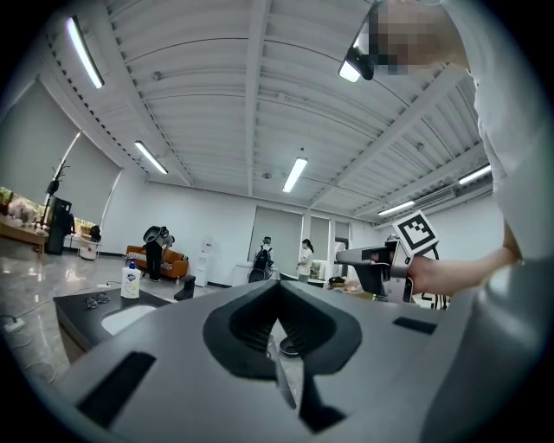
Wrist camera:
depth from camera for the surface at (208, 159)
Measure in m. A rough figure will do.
About 2.6 m

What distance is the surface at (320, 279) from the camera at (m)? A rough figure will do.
About 3.9 m

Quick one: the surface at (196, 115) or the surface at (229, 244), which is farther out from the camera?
The surface at (229, 244)

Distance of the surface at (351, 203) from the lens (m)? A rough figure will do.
About 3.9 m

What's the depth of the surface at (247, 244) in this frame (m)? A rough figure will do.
About 3.7 m

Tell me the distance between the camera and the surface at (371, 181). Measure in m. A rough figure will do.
About 2.6 m

